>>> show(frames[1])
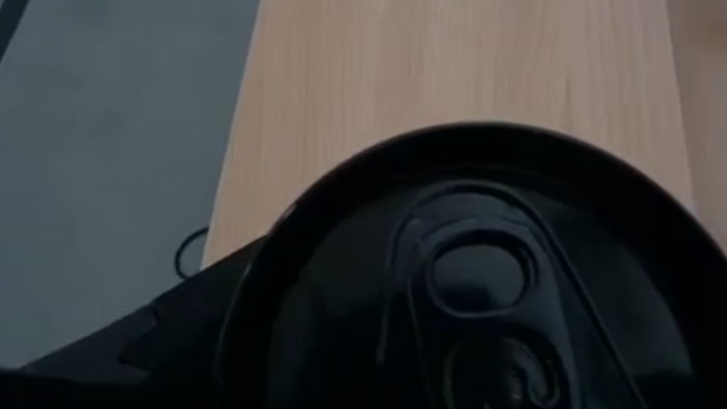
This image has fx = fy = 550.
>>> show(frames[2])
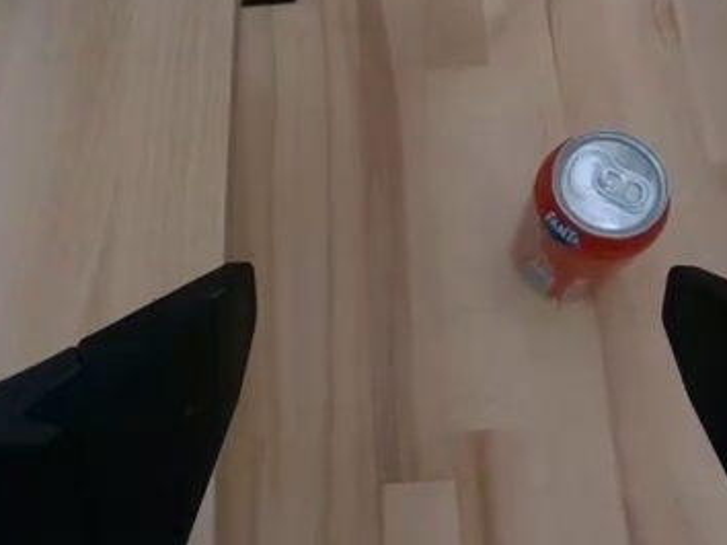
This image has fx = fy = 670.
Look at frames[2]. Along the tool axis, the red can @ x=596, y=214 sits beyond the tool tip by 18.8 cm.
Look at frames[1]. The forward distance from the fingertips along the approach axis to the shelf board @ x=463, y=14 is 17.4 cm.
